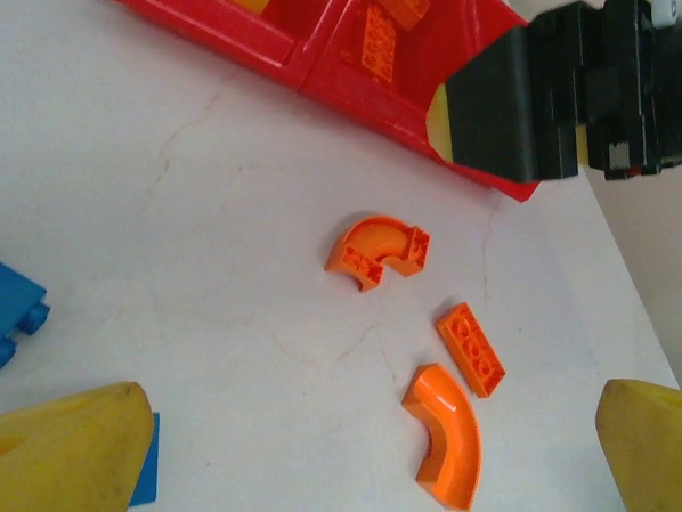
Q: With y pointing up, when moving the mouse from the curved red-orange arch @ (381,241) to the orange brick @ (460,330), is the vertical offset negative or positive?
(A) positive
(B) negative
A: B
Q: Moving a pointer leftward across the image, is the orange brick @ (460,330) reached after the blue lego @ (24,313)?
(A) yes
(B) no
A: B
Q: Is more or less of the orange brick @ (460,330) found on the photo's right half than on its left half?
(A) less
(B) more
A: B
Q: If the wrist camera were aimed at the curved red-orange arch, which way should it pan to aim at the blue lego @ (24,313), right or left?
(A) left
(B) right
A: A
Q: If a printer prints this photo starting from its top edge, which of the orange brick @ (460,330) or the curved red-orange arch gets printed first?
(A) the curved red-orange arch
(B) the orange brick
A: A
